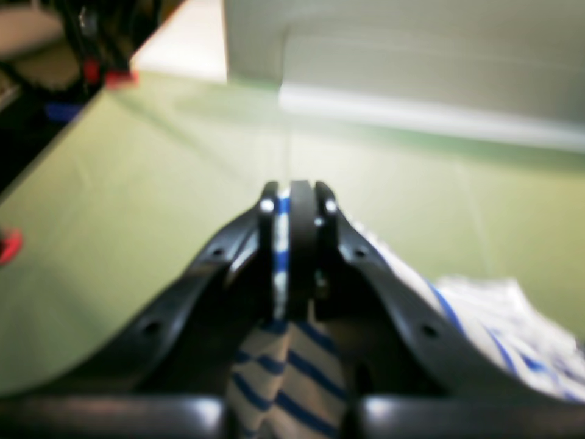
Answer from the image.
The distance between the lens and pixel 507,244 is 38 cm.
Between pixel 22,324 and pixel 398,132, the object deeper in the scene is pixel 398,132.
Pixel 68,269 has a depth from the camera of 34 cm.
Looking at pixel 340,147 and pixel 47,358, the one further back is pixel 340,147.
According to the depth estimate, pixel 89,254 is 35 cm from the camera.
